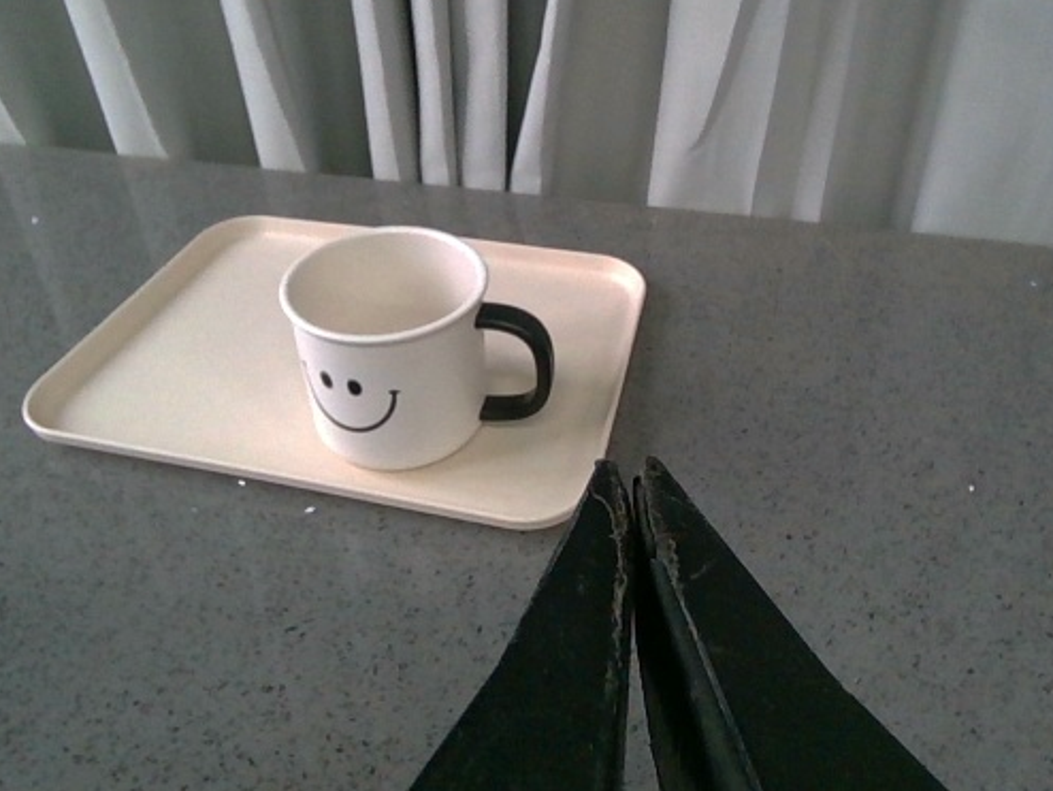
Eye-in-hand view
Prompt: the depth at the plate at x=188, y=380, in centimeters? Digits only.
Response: 46.4

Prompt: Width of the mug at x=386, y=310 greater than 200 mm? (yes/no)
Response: No.

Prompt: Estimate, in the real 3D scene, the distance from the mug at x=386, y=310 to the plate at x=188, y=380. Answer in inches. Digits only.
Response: 4.9

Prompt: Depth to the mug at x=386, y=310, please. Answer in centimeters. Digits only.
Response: 43.4

